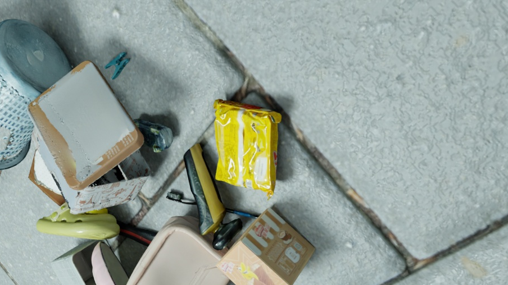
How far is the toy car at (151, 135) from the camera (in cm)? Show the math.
Endpoints: (134, 120), (169, 147)
Physical span ≈ 7.2 cm
Span in pixels = √((169 − 134)² + (147 − 120)²) = 44 px
Focal length ≈ 520 px
Distance from the camera = focal length × physical span ÷ span in pixels = 520 × 7.2 ÷ 44 = 85.1 cm
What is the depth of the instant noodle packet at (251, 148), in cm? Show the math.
Endpoints: (215, 100), (268, 198)
Physical span ≈ 15.8 cm
Span in pixels = √((268 − 215)² + (198 − 100)²) = 111 px
Distance from the camera = focal length × physical span ÷ span in pixels = 520 × 15.8 ÷ 111 = 74.0 cm
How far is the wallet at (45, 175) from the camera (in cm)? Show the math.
Endpoints: (34, 152), (62, 205)
Physical span ≈ 12.2 cm
Span in pixels = √((62 − 34)² + (205 − 152)²) = 60 px
Distance from the camera = focal length × physical span ÷ span in pixels = 520 × 12.2 ÷ 60 = 105.7 cm
